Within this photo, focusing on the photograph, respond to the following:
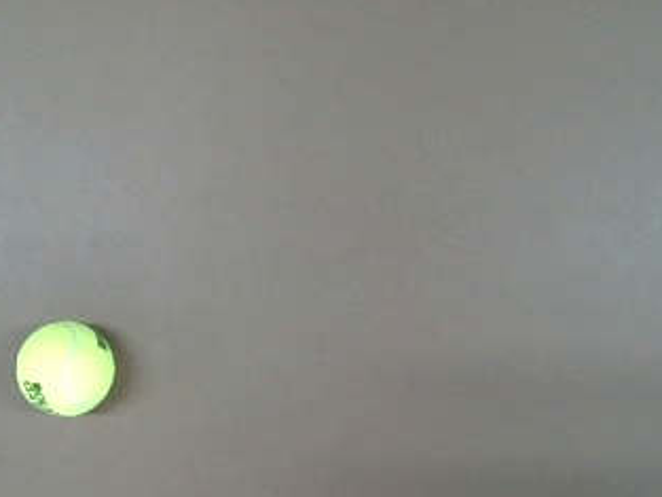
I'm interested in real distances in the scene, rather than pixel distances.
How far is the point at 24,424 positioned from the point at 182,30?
316 mm

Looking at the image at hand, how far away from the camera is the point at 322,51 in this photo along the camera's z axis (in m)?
0.619

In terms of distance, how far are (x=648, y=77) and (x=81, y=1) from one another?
0.418 meters

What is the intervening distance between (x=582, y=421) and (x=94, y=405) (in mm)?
364

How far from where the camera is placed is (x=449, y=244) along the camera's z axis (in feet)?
2.044

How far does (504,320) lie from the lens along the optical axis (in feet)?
2.049

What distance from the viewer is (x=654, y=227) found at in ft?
2.087

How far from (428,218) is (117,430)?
0.282 metres

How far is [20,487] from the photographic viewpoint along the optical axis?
0.591 m

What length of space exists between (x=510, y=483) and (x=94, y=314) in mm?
340

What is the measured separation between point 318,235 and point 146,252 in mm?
128

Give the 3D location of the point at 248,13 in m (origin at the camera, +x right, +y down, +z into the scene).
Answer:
(-0.061, -0.170, 0.615)

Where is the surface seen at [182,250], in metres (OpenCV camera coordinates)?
(-0.111, 0.002, 0.607)

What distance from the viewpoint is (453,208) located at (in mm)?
624

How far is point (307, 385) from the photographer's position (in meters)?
0.611

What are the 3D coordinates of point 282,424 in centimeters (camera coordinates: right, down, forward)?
(-3.7, 13.3, 60.9)

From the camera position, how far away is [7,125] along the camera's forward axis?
0.599 meters

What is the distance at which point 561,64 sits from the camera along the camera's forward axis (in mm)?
633
